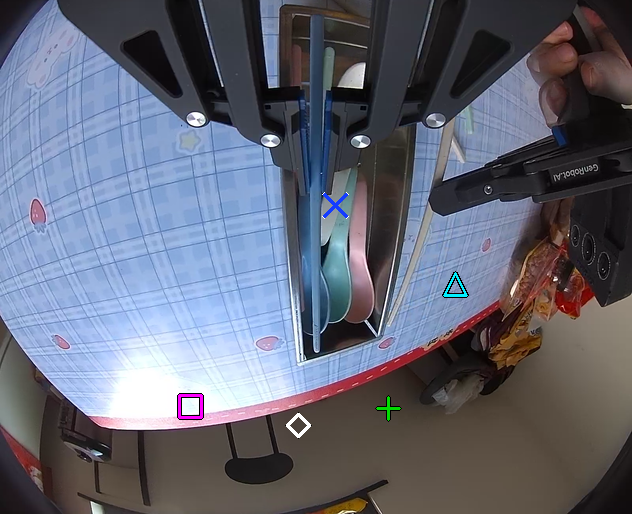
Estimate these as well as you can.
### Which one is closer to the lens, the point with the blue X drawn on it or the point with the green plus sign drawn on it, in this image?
The point with the blue X drawn on it

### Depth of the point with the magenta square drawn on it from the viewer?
26.2 cm

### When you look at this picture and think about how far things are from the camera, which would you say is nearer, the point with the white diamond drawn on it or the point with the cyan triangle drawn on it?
The point with the cyan triangle drawn on it

